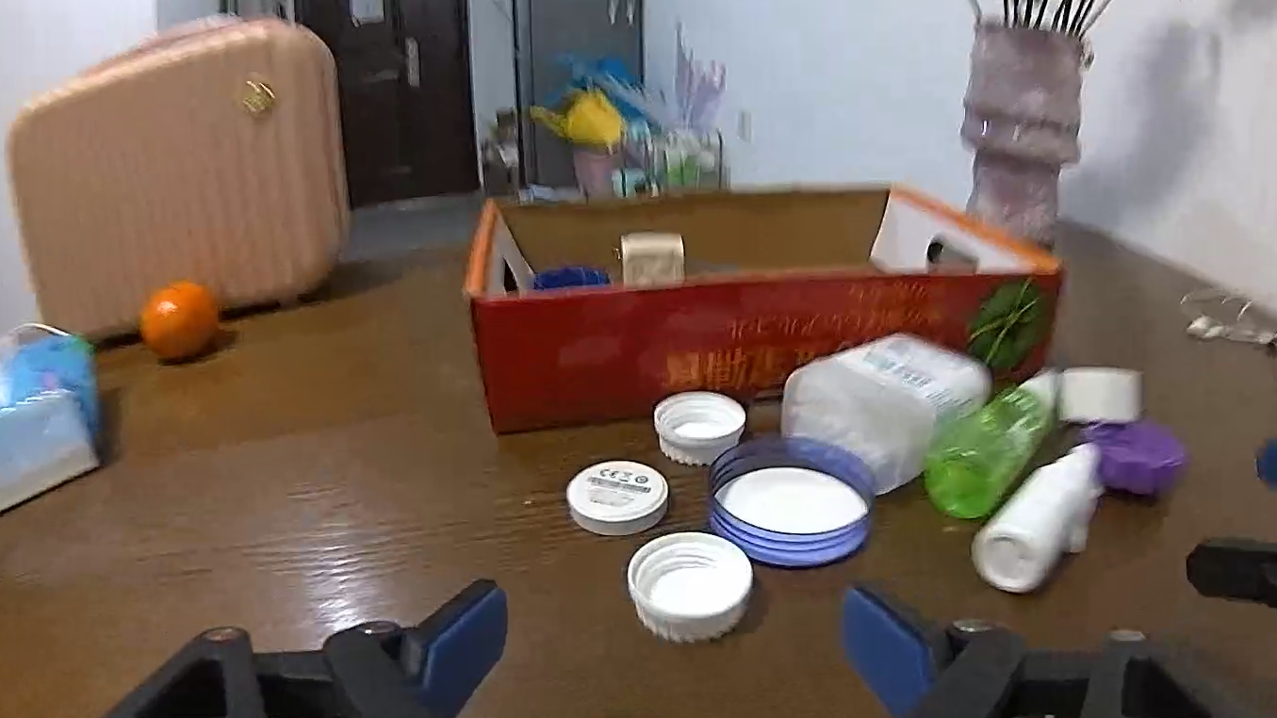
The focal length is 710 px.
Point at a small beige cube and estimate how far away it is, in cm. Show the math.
Position in the image: (652, 258)
Edges: (620, 260), (684, 257)
Apparent size = sqrt((684 - 620)^2 + (260 - 257)^2) = 64 px
Real size: about 4.3 cm
Distance from the camera = focal length * real size / apparent size = 710 * 4.3 / 64 = 47.7 cm
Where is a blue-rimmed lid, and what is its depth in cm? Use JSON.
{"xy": [791, 498], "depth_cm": 27.4}
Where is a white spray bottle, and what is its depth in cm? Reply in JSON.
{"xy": [1039, 520], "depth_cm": 22.9}
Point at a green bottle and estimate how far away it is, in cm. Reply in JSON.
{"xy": [991, 449], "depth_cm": 26.7}
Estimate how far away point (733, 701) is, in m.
0.198
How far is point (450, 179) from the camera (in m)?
4.359
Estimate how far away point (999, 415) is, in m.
0.284
